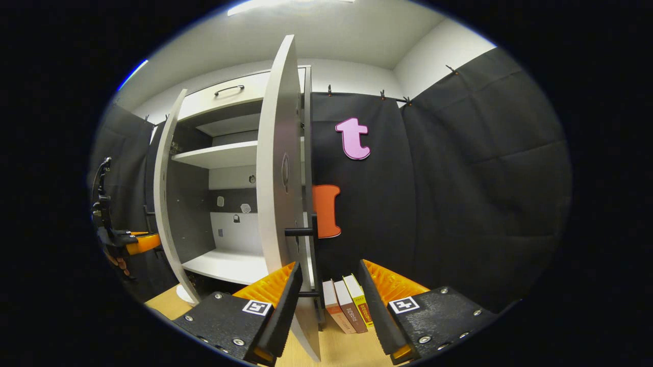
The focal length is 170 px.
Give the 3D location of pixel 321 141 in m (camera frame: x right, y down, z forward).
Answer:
(-0.032, -0.285, 0.866)

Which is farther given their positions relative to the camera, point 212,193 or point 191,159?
point 212,193

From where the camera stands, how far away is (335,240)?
2.705 ft

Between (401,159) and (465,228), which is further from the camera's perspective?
(401,159)

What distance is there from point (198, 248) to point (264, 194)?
678 millimetres

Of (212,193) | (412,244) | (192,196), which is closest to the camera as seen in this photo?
(192,196)

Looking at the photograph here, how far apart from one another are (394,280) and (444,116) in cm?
93.5

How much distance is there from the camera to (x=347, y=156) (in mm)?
863

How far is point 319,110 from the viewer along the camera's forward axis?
2.911 feet

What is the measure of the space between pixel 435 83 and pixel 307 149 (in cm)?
94.4

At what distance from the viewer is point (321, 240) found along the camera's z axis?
2.697 feet

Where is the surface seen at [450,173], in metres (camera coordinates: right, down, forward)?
(0.615, -0.078, 0.652)

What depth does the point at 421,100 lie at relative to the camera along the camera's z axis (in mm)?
766

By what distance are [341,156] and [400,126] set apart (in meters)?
0.462

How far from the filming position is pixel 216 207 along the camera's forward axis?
651 millimetres

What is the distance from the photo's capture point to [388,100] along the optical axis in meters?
0.929

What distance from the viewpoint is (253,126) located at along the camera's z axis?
58.8cm

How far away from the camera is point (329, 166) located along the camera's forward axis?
2.808 feet

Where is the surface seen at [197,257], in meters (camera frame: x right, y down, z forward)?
(-0.545, 0.331, 0.459)

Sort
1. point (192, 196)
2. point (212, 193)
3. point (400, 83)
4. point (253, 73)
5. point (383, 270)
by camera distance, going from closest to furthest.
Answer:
point (383, 270) < point (253, 73) < point (192, 196) < point (212, 193) < point (400, 83)

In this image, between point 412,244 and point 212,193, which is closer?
point 212,193

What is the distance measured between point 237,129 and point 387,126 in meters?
0.831

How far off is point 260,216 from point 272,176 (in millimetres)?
39
